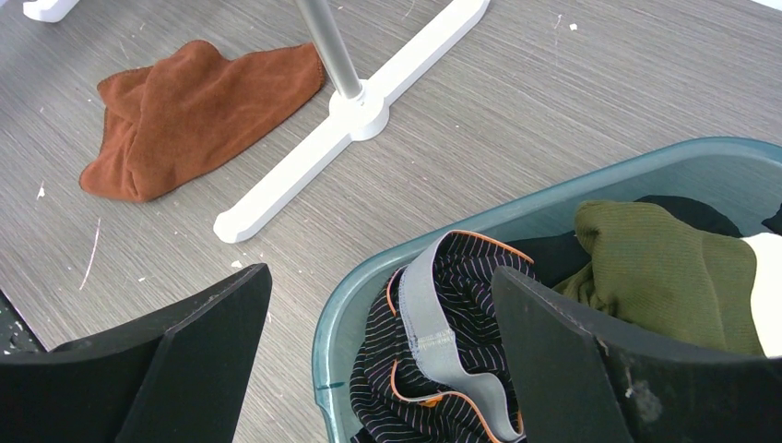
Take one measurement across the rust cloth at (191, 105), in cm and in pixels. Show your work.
Physical size ≈ 12.6 cm
Edge pixels: (168, 58), (221, 165)
Size in pixels = √((221 - 168)² + (165 - 58)²) = 119 px
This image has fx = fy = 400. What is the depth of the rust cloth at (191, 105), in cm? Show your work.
Depth = focal length × physical size / size in pixels = 400 × 12.6 / 119 = 42.4 cm
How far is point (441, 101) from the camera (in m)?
0.411
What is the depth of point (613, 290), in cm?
22.7
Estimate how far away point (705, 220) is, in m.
0.276
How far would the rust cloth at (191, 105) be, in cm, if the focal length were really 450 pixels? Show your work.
Depth = focal length × physical size / size in pixels = 450 × 12.6 / 119 = 47.6 cm
